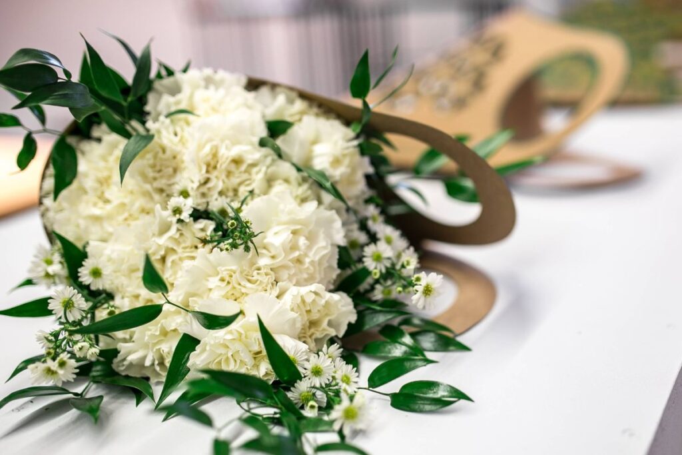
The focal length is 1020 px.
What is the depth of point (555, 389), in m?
0.690
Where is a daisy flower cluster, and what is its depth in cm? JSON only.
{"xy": [393, 264], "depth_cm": 75.4}
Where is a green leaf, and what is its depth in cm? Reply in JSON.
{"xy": [122, 320], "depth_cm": 65.6}
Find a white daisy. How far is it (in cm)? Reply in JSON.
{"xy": [349, 414], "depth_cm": 62.0}
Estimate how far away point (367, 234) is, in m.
0.789
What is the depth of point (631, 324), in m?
0.775
